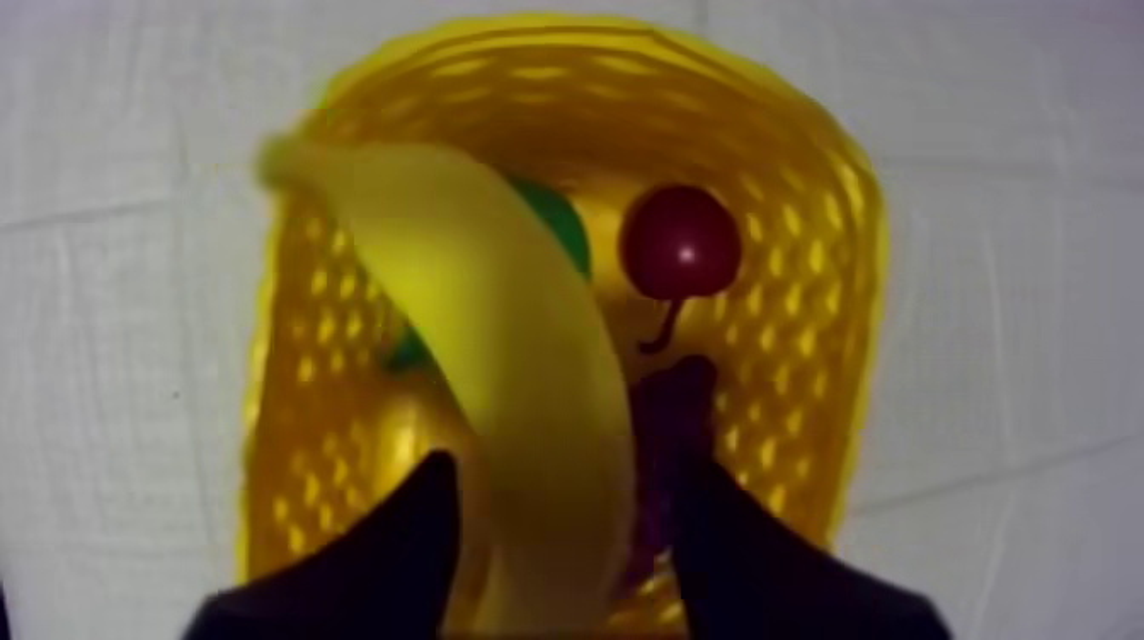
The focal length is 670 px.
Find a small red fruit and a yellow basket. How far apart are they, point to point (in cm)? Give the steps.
Small red fruit: pixel (681, 240), depth ≈ 23.6 cm
Yellow basket: pixel (817, 160), depth ≈ 19.6 cm
Offset across the image ≈ 4.4 cm
Depth offset = 23.6 - 19.6 = 4.0 cm
Distance = √(offset across the image² + depth offset²) = √(4.4² + 4.0²) = 5.9 cm
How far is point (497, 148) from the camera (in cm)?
22.4
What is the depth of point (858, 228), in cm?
19.7
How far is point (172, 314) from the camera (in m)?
0.247
